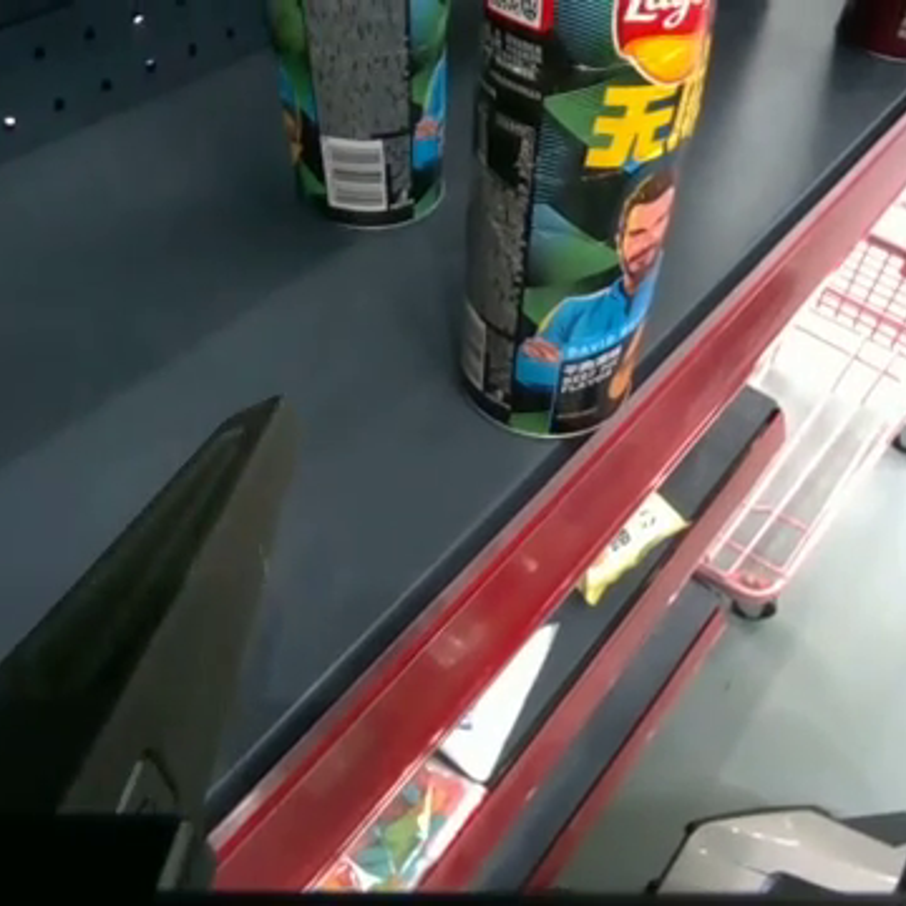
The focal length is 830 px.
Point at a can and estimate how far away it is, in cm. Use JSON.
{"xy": [590, 96], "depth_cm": 19.9}
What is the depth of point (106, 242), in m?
0.34
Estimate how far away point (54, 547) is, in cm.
25.8
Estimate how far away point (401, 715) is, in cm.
25.3
